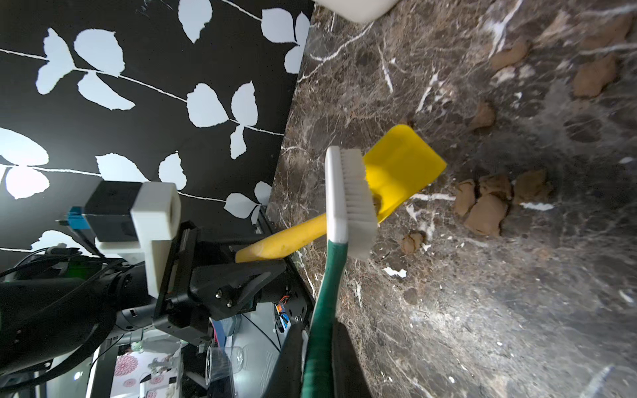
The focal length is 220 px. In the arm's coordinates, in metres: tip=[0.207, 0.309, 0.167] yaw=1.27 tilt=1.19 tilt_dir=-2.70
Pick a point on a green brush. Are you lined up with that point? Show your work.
Green brush: at (352, 221)
Where the gripper would land if lowered vertically: (491, 309)
Offset right in the image ≈ -0.002 m
Offset up in the image ≈ 0.048 m
Image right, in the arm's axes = (cos(yaw), sin(yaw)) = (cos(1.27), sin(1.27)) = (0.296, 0.955)
Image up, in the arm's axes = (-sin(yaw), cos(yaw)) = (-0.955, 0.296)
Move = offset right × image right + offset up × image up = -0.002 × (0.296, 0.955) + 0.048 × (-0.955, 0.296) = (-0.046, 0.012) m
Goal = tip + move = (0.207, 0.309) + (-0.046, 0.012) = (0.161, 0.321) m
Distance to move = √((-0.046)² + 0.012²) = 0.048 m
Lined up (within 0.02 m)? 0.048 ≥ 0.02, so no
